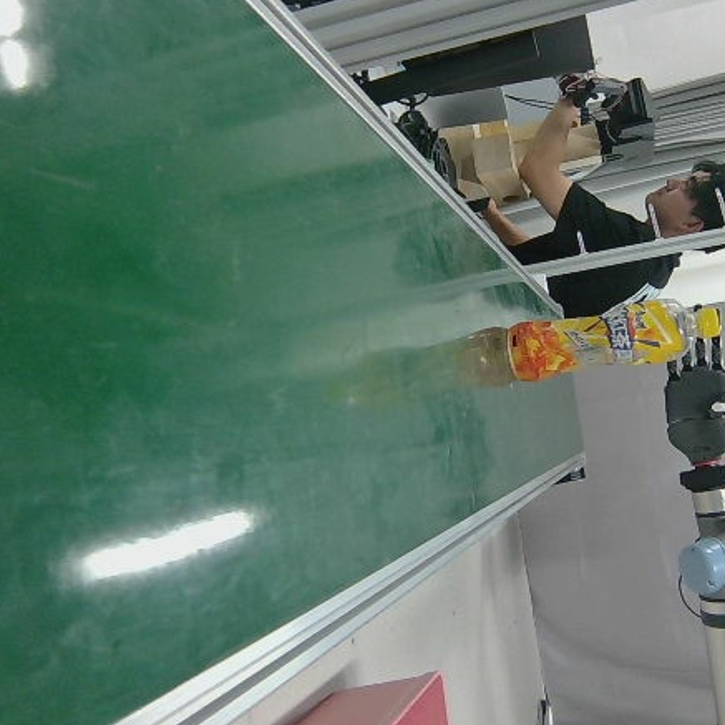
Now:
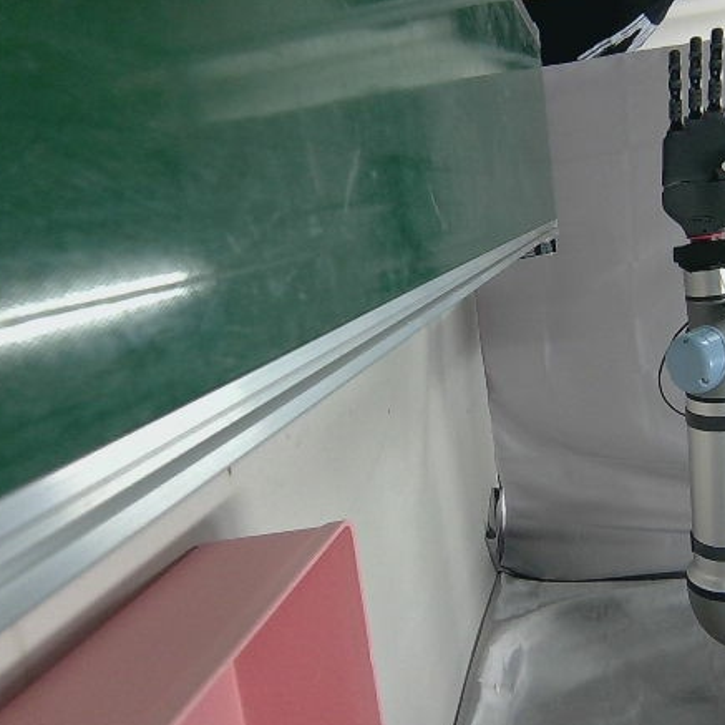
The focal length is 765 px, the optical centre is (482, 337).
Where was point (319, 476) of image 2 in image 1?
[405, 658]
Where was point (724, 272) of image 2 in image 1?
[723, 493]
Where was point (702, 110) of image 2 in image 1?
[692, 365]
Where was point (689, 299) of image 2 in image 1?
[698, 516]
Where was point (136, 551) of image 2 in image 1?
[302, 688]
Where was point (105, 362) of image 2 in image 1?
[404, 525]
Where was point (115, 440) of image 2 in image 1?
[406, 554]
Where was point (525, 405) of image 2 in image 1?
[566, 618]
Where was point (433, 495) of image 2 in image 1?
[488, 693]
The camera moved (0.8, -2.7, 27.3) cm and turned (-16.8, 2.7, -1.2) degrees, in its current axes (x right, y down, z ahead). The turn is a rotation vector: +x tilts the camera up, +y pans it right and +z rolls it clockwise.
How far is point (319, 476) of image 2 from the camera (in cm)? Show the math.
Same point in image 1: (405, 658)
Lens distortion: small
With the camera's turn undone = (405, 658) rotated by (16.8, -2.7, 1.2) degrees = (371, 416)
Parallax in y = 416 - 476 = -60 px
Pixels from centre = 416 - 337 = 79 px
Depth = (focal length * move down - pixels from centre * move ahead) / parallax = (765 * (-2.7) - 79 * 27.3) / (-60) = (-2065.5 - 2156.7) / (-60) = -4222.2 / (-60) = 70.4 cm
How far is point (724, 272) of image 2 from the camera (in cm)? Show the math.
Same point in image 1: (723, 493)
Lens distortion: small
With the camera's turn undone = (723, 493) rotated by (16.8, -2.7, 1.2) degrees = (679, 270)
Parallax in x = 679 - 724 = -45 px
Pixels from centre = 679 - 482 = 197 px
Depth = (focal length * move right - pixels from centre * move ahead) / parallax = (765 * 0.8 - 197 * 27.3) / (-45) = (612 - 5378.1) / (-45) = -4766.1 / (-45) = 105.9 cm
